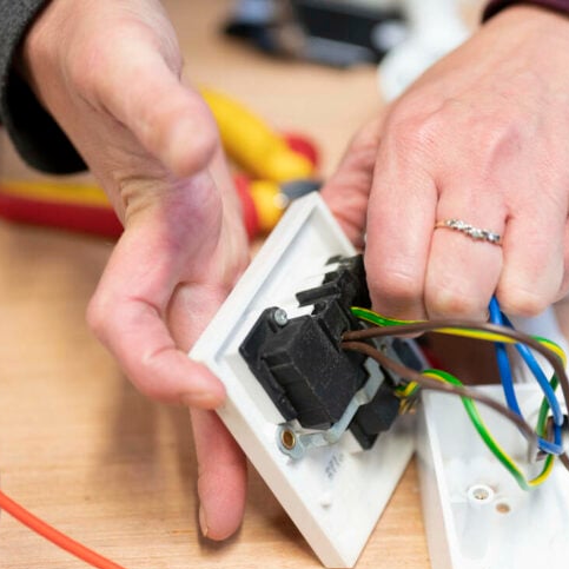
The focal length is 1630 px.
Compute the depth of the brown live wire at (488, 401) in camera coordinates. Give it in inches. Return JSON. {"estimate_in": 18.5}
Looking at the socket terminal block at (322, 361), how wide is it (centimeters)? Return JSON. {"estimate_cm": 4.6}
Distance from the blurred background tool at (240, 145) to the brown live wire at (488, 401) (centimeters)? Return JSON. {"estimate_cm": 20.9}
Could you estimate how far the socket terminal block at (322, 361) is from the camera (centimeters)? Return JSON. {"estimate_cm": 48.4}
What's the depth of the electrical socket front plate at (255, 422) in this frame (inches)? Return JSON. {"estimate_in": 18.7}
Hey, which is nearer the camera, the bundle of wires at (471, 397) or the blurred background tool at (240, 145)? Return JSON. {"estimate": "bundle of wires"}
